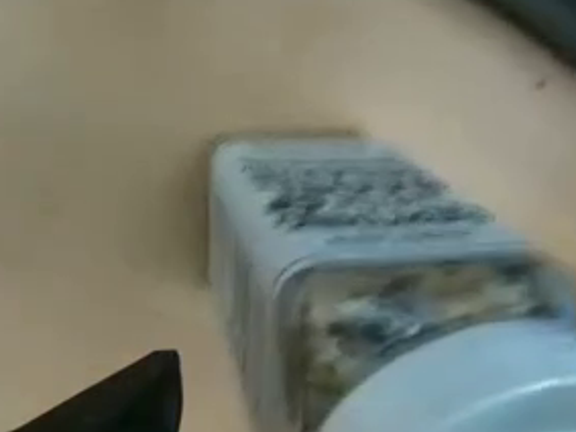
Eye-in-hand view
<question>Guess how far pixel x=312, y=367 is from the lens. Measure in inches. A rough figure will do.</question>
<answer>roughly 3 inches</answer>
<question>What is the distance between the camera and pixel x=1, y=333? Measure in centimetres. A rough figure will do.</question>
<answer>roughly 16 centimetres</answer>
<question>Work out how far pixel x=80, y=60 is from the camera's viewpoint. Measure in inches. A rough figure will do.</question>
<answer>roughly 6 inches</answer>
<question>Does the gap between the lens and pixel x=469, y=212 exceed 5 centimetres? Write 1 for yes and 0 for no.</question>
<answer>1</answer>
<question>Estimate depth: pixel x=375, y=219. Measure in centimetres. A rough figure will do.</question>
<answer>roughly 12 centimetres</answer>
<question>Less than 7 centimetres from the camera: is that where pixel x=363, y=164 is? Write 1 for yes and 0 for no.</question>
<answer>0</answer>
